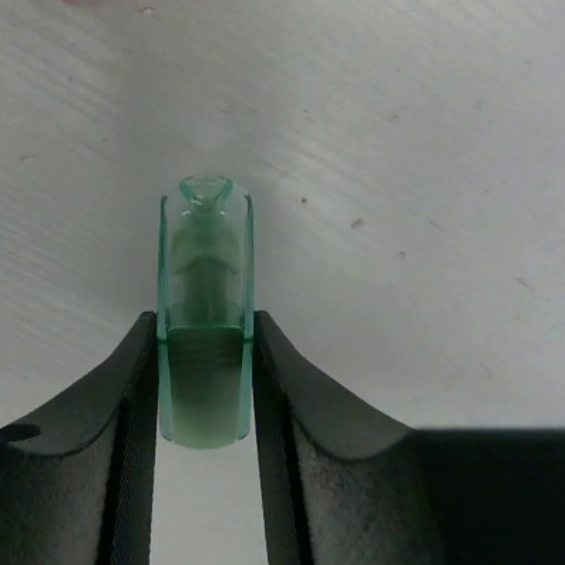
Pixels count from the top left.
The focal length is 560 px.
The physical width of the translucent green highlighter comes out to 0.023 m.
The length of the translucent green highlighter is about 0.072 m.
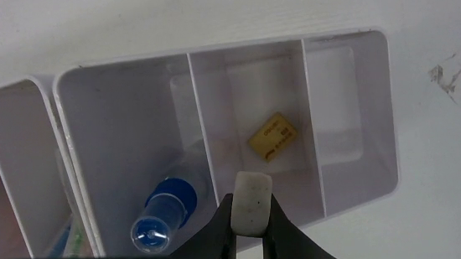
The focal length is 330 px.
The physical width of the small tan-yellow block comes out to 0.023 m.
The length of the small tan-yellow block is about 0.033 m.
